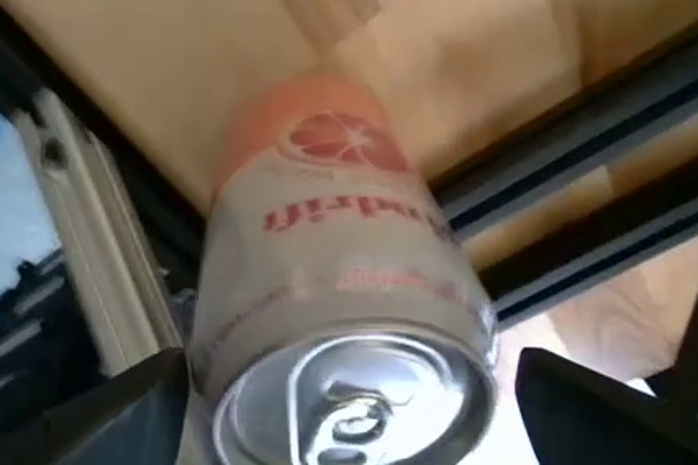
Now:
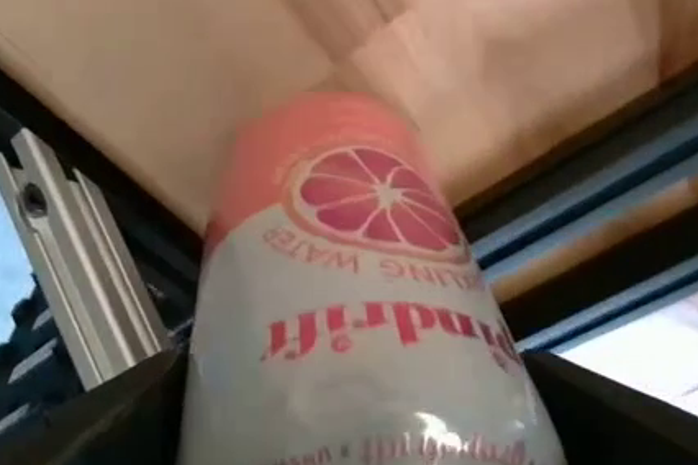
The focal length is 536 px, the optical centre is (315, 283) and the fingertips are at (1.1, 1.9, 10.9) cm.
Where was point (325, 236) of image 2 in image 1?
[307, 162]
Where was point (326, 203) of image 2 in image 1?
[309, 144]
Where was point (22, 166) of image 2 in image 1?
[44, 122]
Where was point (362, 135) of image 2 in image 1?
[339, 103]
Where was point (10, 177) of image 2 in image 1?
[33, 131]
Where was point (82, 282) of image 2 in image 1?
[99, 236]
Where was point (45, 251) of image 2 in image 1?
[63, 200]
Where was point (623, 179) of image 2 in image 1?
[554, 165]
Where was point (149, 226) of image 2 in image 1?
[156, 198]
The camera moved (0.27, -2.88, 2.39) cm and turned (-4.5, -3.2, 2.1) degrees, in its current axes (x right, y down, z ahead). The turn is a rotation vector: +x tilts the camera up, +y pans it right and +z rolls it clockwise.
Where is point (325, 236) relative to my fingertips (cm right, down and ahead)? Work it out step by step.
Same point in image 1: (307, 162)
Lens distortion: small
With the camera's turn undone = (307, 162) rotated by (4.5, 3.2, -2.1) degrees = (332, 117)
Shift in y = 117 - 236 = -119 px
Pixels from centre = 117 - 283 = -166 px
Depth = (focal length × move down - pixels from centre × move ahead) / shift = (536 × (-2.88) - (-166) × 2.39) / (-119) = (-1543.68 - (-396.74)) / (-119) = -1146.94 / (-119) = 9.6 cm
Right of the camera = (x - centre x) × depth / focal length = (325 - 315) × 9.6 / 536 = 0.2 cm
Down from the camera = (y - centre y) × depth / focal length = (236 - 283) × 9.6 / 536 = -0.8 cm
From the fingertips = (right, down, depth) - fingertips = (0.2, -0.8, 9.6) - (1.1, 1.9, 10.9) = (-0.9, -2.7, -1.3) cm
Between the fingers? no
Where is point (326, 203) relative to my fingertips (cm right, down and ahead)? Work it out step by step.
Same point in image 1: (309, 144)
Lens distortion: small
With the camera's turn undone = (309, 144) rotated by (4.5, 3.2, -2.1) degrees = (333, 98)
Shift in y = 98 - 203 = -105 px
Pixels from centre = 98 - 283 = -185 px
Depth = (focal length × move down - pixels from centre × move ahead) / shift = (536 × (-2.88) - (-185) × 2.39) / (-105) = (-1543.68 - (-442.15)) / (-105) = -1101.53 / (-105) = 10.5 cm
Right of the camera = (x - centre x) × depth / focal length = (326 - 315) × 10.5 / 536 = 0.2 cm
Down from the camera = (y - centre y) × depth / focal length = (203 - 283) × 10.5 / 536 = -1.6 cm
From the fingertips = (right, down, depth) - fingertips = (0.2, -1.6, 10.5) - (1.1, 1.9, 10.9) = (-0.9, -3.5, -0.4) cm
Between the fingers? no
